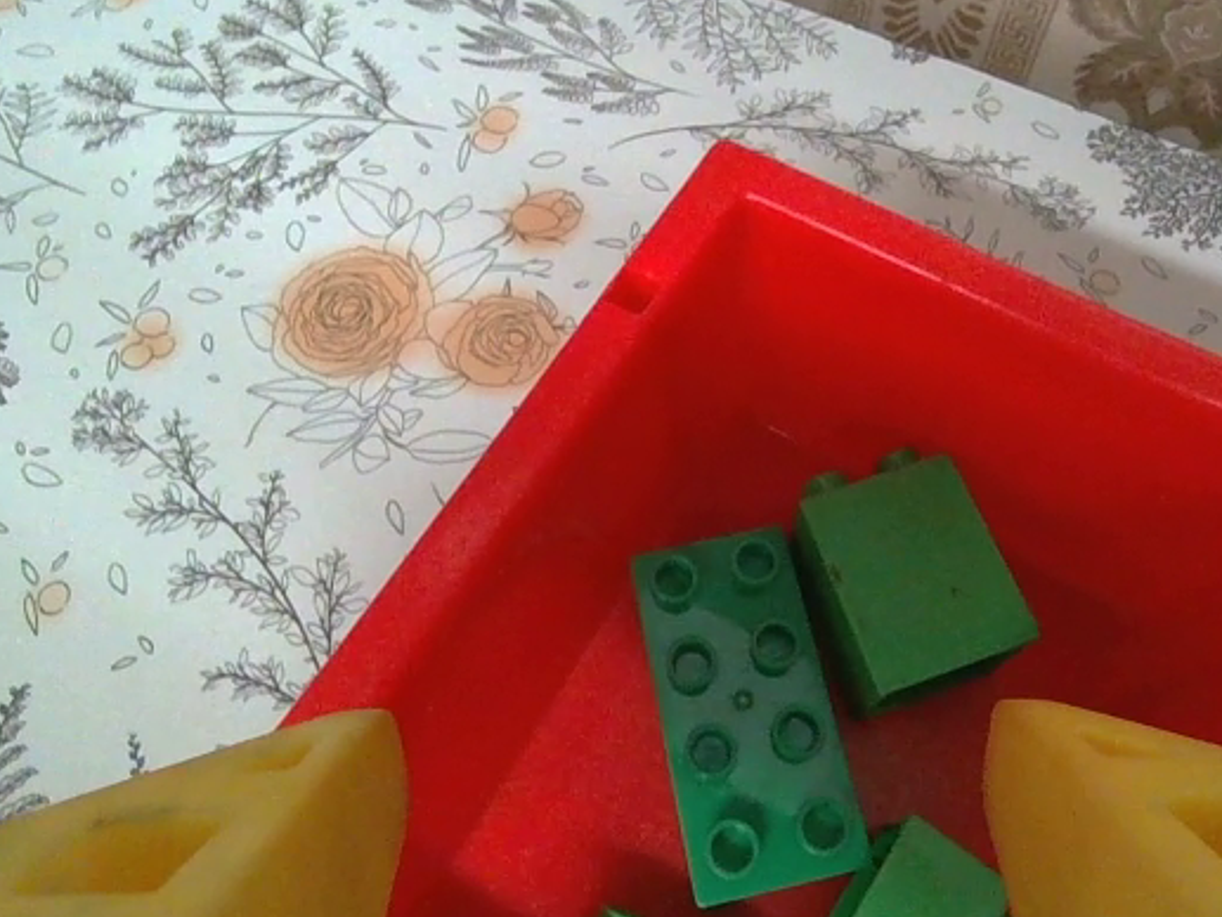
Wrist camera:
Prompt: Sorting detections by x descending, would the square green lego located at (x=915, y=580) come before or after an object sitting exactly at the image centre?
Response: before

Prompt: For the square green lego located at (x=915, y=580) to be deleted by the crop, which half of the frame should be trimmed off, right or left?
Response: right

